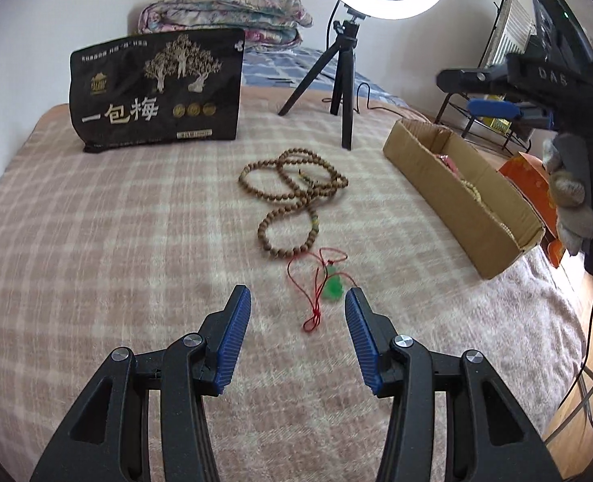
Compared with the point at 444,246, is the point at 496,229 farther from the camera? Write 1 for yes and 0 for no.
0

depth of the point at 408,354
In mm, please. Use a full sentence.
The camera sees the point at 408,354 at a depth of 71 mm.

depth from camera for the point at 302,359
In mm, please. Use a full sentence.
As far as I can tell, the point at 302,359 is 156 mm from the camera.

